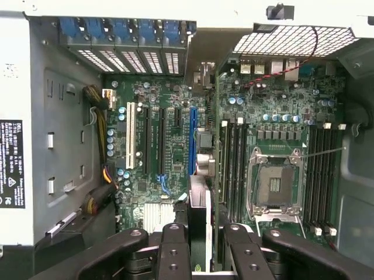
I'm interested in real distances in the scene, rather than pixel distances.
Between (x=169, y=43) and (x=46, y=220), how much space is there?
178mm

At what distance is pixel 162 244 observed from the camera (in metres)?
0.090

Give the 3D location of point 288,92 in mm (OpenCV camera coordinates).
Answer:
(138, -68, 309)

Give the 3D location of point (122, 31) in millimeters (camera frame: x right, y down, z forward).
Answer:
(-51, -90, 183)

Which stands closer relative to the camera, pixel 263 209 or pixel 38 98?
pixel 38 98

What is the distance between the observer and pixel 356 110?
29.3 cm

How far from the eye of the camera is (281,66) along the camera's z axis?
0.279 m

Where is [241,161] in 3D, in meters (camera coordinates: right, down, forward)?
(0.075, 0.025, 0.311)

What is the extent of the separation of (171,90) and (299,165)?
0.662ft

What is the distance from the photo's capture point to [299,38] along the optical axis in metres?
0.216

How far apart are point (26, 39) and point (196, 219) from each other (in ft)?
0.545

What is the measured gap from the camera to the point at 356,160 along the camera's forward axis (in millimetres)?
294

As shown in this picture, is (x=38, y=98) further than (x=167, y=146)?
No

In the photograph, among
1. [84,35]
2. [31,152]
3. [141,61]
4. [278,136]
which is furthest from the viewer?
[278,136]

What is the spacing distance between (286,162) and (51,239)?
28.3cm

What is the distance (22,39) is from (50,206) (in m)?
0.130

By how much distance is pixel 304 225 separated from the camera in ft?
1.052

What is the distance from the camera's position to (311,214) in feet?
1.046

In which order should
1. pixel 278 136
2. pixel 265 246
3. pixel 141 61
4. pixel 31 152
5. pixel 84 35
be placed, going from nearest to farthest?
pixel 265 246 → pixel 31 152 → pixel 84 35 → pixel 141 61 → pixel 278 136

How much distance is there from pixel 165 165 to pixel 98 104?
0.384 ft

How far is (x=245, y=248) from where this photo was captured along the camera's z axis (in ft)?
0.288

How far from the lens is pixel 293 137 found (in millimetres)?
308

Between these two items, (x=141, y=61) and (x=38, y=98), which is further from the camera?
(x=141, y=61)
